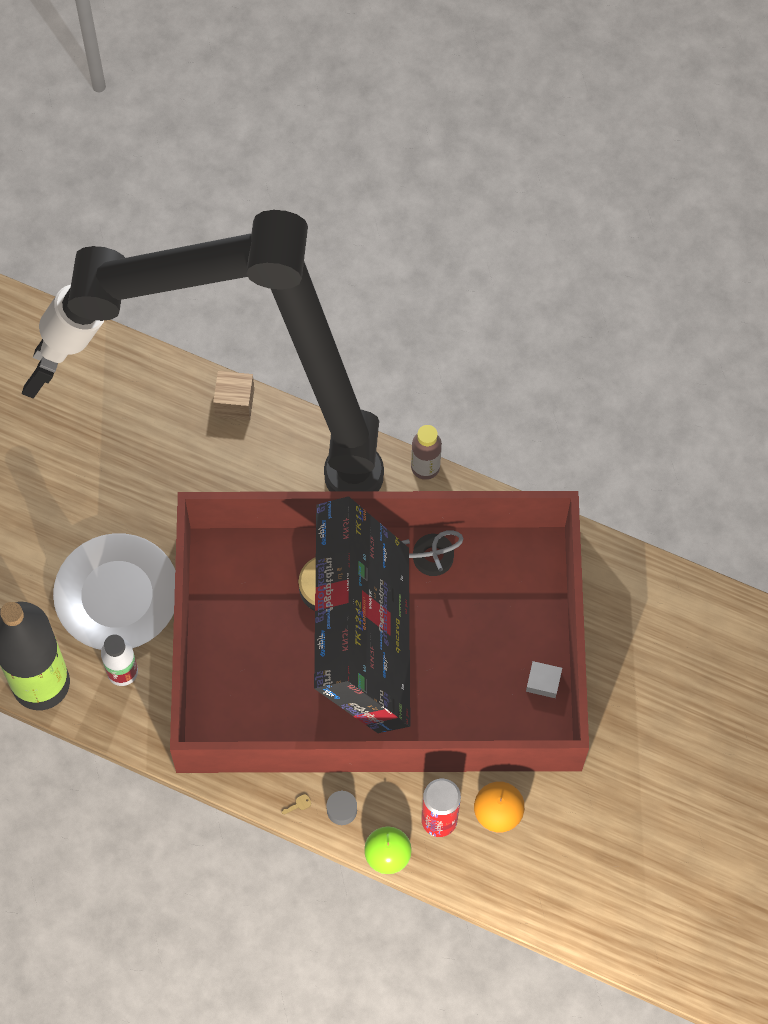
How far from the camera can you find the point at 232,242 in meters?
2.94

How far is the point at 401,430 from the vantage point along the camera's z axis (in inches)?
177.76

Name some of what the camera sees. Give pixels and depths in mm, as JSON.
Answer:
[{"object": "bottle", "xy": [119, 660], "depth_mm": 3365}, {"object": "block", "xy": [544, 679], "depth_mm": 3436}]

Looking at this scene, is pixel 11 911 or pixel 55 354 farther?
pixel 11 911

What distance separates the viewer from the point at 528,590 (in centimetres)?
351.4

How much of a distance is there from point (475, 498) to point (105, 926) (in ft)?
3.98

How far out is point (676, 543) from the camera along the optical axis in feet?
14.53

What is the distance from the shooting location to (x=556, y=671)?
135.48 inches

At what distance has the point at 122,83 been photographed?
4813 millimetres

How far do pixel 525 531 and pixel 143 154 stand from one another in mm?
1591

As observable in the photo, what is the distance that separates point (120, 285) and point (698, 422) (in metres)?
1.76

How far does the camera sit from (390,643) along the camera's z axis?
336.8 cm

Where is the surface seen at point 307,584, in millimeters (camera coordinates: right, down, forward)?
(-116, 109, 3477)

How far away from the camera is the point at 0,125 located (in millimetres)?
4772

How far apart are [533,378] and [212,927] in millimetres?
1251

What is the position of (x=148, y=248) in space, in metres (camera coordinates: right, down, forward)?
(-0.477, -0.534, 4.665)

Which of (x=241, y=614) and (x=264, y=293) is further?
(x=264, y=293)

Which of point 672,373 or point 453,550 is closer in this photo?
point 453,550
